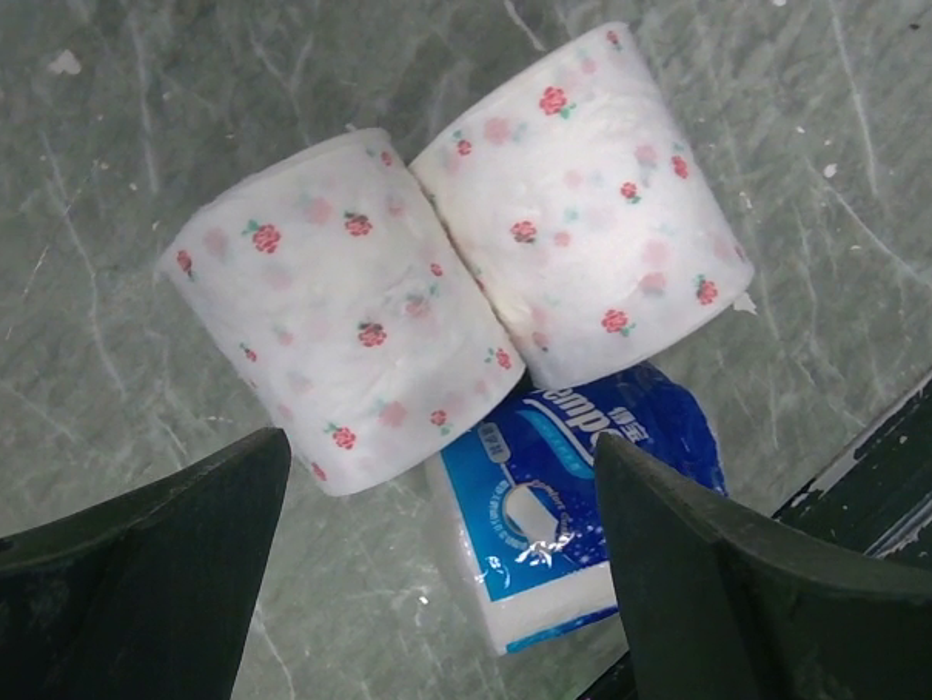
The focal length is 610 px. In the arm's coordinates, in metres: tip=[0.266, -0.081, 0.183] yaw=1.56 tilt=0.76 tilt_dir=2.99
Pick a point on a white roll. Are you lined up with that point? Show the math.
White roll: pixel (576, 204)
Going straight down, the gripper lands at: (445, 403)
Gap right in the picture ≈ 0.049 m
Gap up in the picture ≈ 0.073 m
Picture right, in the arm's axes = (cos(yaw), sin(yaw)) = (cos(1.56), sin(1.56)) = (0.011, 1.000)
Picture up, in the arm's axes = (-sin(yaw), cos(yaw)) = (-1.000, 0.011)
Move = gap right × picture right + gap up × picture up = 0.049 × (0.011, 1.000) + 0.073 × (-1.000, 0.011) = (-0.072, 0.050) m
Target = tip + move = (0.266, -0.081) + (-0.072, 0.050) = (0.194, -0.031) m
Distance to move = √((-0.072)² + 0.050²) = 0.088 m
Lined up (within 0.02 m)? 0.088 ≥ 0.02, so no
